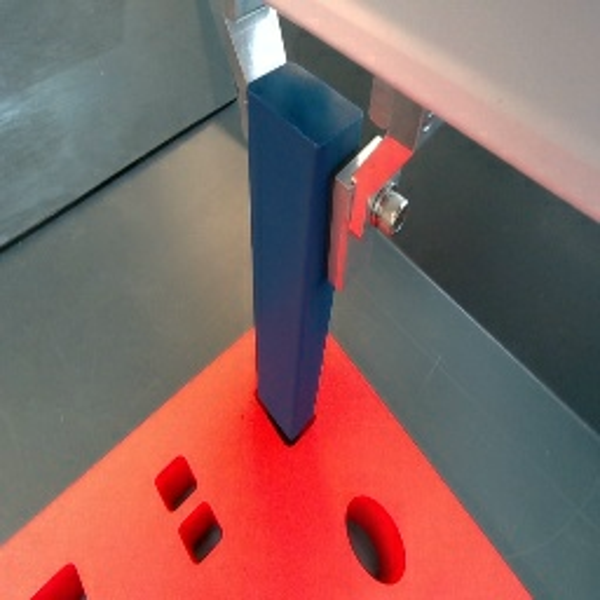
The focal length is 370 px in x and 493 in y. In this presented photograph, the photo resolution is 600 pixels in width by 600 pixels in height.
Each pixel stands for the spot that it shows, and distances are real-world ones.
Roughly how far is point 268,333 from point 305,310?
1.35 inches

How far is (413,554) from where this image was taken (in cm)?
19.7

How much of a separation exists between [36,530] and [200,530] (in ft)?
0.277

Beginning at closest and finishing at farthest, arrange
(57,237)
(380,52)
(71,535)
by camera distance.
(380,52) → (71,535) → (57,237)

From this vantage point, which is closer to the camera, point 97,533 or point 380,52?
point 380,52

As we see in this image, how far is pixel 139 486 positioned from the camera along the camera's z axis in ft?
0.660

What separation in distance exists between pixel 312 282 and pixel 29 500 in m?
0.231

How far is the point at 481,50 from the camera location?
0.207ft

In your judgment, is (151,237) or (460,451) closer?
(460,451)

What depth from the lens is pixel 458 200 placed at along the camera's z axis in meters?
0.306

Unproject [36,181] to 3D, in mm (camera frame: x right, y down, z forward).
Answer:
(-233, -80, 328)

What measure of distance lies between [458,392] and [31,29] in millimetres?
440

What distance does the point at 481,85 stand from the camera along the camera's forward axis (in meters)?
0.065

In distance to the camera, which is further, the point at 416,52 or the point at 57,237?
the point at 57,237

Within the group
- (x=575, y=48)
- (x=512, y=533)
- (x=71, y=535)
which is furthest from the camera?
(x=512, y=533)

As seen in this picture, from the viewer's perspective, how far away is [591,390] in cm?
28.2

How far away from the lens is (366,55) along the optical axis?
0.262 ft

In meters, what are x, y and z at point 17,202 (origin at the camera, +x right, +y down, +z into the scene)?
(-0.245, -0.065, 0.321)

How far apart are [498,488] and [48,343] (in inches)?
13.91

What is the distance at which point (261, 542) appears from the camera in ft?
0.636

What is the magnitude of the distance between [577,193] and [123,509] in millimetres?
217

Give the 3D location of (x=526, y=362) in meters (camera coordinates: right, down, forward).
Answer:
(0.197, 0.040, 0.307)

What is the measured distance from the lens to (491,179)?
286 mm
